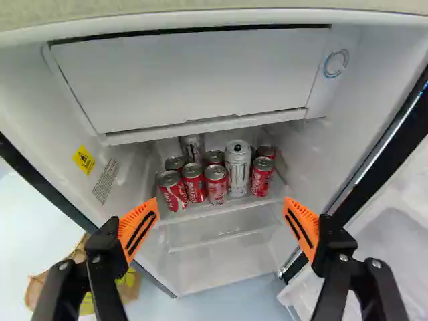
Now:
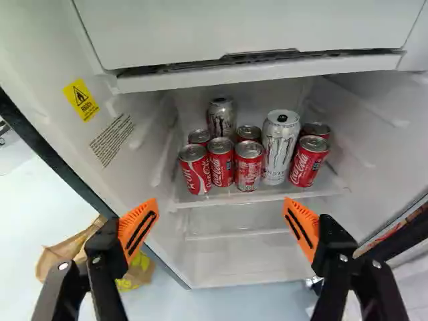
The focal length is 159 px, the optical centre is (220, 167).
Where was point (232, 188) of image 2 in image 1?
[205, 203]
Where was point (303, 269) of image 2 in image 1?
[274, 262]
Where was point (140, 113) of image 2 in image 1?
[123, 152]
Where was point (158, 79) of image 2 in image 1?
[138, 134]
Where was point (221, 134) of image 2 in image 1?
[193, 159]
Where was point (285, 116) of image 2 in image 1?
[240, 146]
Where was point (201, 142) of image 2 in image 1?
[176, 168]
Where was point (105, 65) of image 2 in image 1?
[99, 131]
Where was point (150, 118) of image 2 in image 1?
[130, 153]
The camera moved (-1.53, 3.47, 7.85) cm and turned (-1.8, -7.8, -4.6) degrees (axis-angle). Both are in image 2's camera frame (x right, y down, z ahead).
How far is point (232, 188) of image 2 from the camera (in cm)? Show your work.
In image 1: (205, 203)
Lens distortion: small
With the camera's turn undone = (205, 203) rotated by (1.8, 7.8, 4.6) degrees = (224, 197)
Shift in y = 197 − 188 = 9 px, too small to triangulate
Depth by eye ≈ 35.9 cm
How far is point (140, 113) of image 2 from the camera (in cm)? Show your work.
In image 1: (123, 152)
Lens distortion: small
With the camera's turn undone = (123, 152) rotated by (1.8, 7.8, 4.6) degrees = (152, 142)
Shift in y = 142 − 113 = 29 px
Pixels from centre = 142 − 167 = -25 px
Depth = (focal length × move down − pixels from centre × move ahead) / shift = (159 × 3.47 − (-25) × 7.85) / 29 = (551.73 − (-196.25)) / 29 = 747.98 / 29 = 25.8 cm
